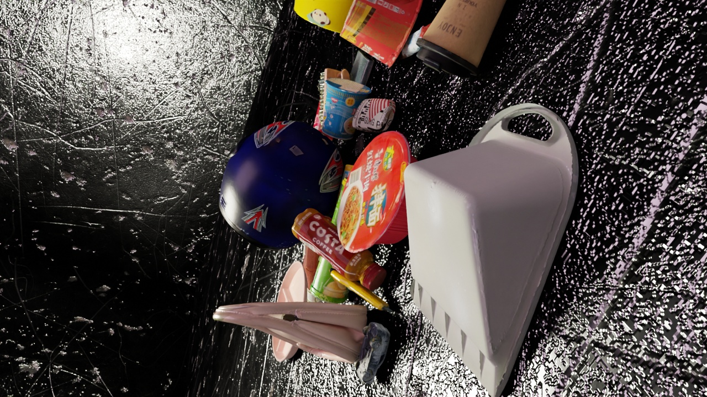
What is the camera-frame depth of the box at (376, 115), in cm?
95.9
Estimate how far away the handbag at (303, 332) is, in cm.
82.3
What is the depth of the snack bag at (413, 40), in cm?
86.0
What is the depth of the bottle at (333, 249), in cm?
82.2
